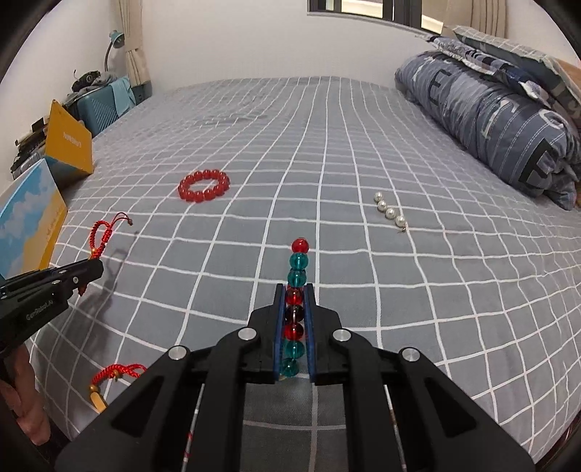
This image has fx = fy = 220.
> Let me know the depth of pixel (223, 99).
roughly 76.0 cm
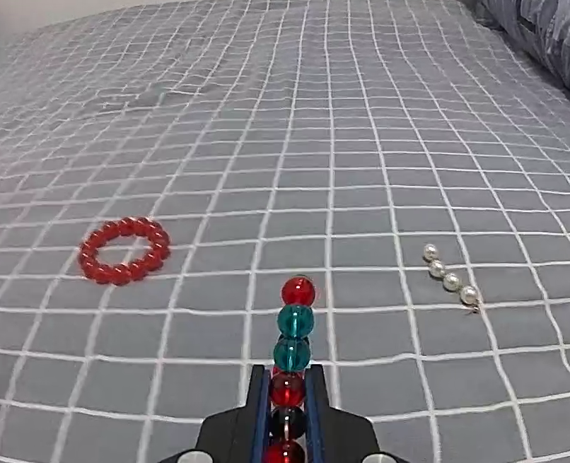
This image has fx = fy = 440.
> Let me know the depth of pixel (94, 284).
roughly 28.8 cm
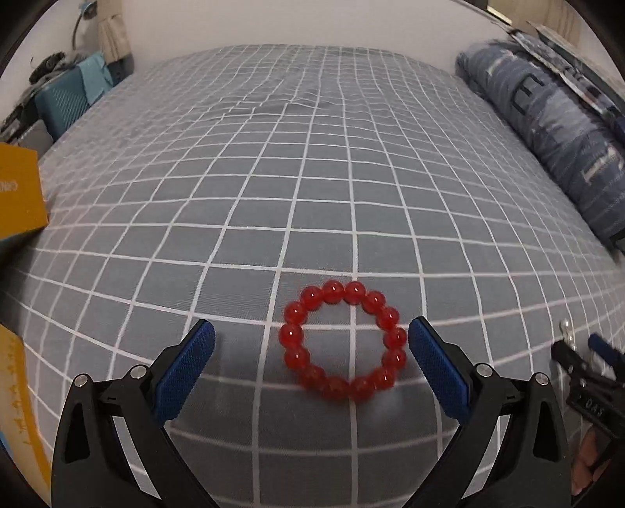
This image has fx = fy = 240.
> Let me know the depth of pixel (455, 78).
roughly 60.5 cm
